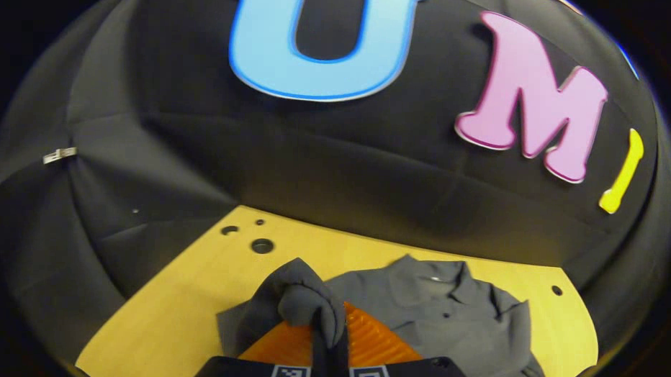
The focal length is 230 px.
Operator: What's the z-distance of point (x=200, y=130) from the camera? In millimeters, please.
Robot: 413 millimeters
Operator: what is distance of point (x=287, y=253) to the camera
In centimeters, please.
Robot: 45.5 centimeters
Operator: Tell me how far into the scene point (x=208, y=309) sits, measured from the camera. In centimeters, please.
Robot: 28.2 centimeters
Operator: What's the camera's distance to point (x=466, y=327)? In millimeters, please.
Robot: 295 millimeters
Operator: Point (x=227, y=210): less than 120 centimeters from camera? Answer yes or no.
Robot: Yes
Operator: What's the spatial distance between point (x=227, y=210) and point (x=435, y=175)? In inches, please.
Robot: 20.3 inches
